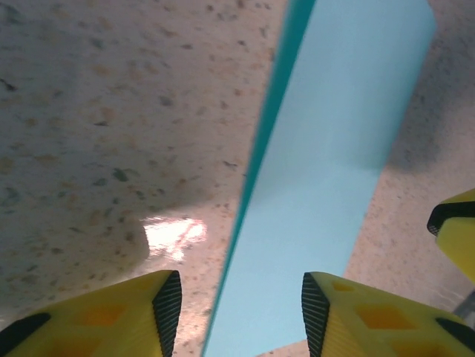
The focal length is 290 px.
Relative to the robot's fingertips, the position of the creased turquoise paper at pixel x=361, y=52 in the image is higher.
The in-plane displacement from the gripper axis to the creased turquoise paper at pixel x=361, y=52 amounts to 6 centimeters right and 6 centimeters up.
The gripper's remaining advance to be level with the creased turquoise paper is 8 centimeters.
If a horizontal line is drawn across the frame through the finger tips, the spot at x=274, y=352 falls below it.
